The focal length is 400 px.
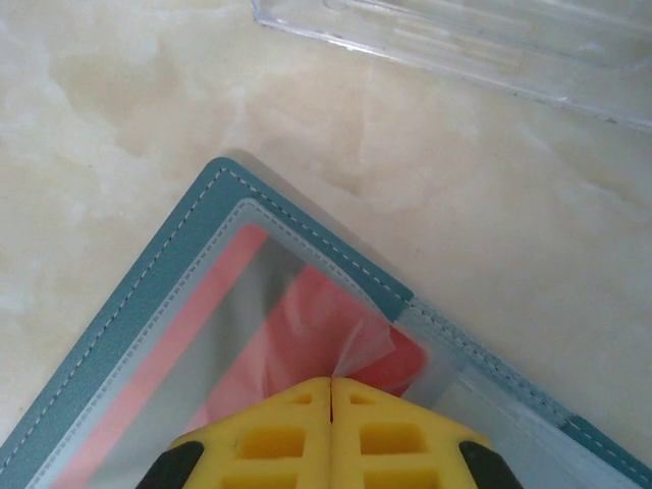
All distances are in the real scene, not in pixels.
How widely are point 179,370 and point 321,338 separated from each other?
3.7 cm

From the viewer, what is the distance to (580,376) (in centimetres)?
9.4

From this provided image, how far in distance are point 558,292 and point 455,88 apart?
0.180ft

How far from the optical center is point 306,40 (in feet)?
0.326

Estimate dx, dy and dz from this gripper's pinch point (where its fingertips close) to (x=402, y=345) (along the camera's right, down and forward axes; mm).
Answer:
(18, -12, 3)

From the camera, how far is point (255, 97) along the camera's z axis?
3.95 inches

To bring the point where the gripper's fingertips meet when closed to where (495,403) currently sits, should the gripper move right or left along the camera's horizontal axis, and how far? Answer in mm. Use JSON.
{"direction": "right", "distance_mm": 40}

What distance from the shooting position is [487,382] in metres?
0.095

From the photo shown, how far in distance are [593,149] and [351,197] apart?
58 millimetres

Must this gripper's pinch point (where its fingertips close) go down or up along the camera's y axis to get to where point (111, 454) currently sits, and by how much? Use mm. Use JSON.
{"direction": "down", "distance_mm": 17}

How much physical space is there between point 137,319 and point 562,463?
10.9 cm

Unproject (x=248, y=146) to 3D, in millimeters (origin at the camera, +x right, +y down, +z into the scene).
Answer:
(-20, -26, 100)

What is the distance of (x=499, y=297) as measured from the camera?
0.313 ft

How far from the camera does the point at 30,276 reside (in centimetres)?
10.5

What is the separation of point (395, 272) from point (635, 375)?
61 mm

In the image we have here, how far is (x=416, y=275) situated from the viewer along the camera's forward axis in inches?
3.82

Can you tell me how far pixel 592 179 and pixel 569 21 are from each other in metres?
0.038

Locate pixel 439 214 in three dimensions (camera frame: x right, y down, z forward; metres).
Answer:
(0.027, -0.008, 0.097)

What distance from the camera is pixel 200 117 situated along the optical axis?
10.1 centimetres

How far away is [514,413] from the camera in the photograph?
94mm

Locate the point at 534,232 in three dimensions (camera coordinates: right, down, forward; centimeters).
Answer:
(5.0, -0.4, 9.5)

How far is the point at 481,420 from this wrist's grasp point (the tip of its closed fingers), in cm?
3.7
